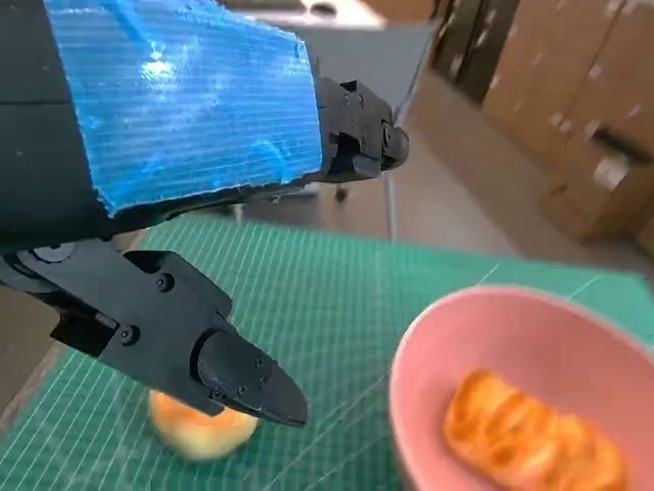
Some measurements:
I want to know how far pixel (545,186) is from the camera. [cm]
=> 199.0 cm
I want to know how far pixel (634,404) is from the camera. [cm]
=> 26.3 cm
I want to know how far pixel (476,404) is from the camera. [cm]
=> 25.1 cm
